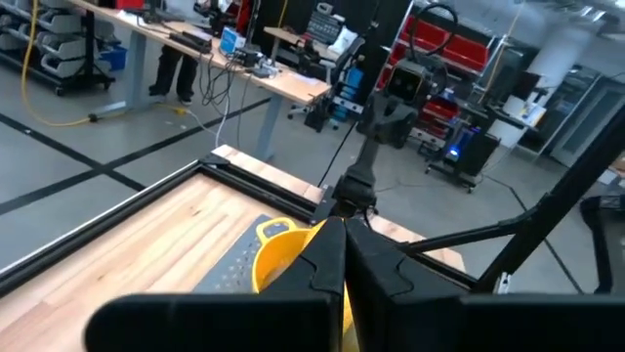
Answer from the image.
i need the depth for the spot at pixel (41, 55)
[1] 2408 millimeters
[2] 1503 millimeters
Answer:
1
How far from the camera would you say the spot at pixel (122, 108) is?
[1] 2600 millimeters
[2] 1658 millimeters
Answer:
1
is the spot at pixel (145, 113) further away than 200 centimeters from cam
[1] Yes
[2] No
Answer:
1
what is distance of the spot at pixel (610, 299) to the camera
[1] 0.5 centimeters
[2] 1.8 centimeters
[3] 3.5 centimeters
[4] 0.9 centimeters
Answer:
3
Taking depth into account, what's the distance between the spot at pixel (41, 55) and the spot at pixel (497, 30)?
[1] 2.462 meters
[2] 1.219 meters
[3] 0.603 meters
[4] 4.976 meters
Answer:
4
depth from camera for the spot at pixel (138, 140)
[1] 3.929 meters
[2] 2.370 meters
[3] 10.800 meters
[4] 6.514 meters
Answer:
2
